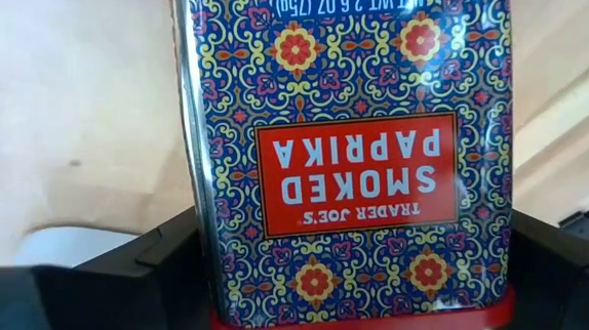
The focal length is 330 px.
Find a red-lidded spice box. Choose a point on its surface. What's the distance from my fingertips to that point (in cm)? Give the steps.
Where the fingertips would meet: pixel (343, 207), depth ≈ 11.0 cm
Red-lidded spice box: pixel (356, 115), depth ≈ 6.5 cm
Ahead = object depth - fingertip depth = 6.5 - 11.0 = -4.5 cm
Right of the fingertips ≈ -0.2 cm
Down from the fingertips ≈ -2.6 cm
Straight-line distance = √(ahead² + right² + down²) = √((-4.5)² + (-0.2)² + (-2.6)²) = 5.2 cm
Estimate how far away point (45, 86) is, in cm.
12.1
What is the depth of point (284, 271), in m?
0.068
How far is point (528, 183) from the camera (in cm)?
27.4
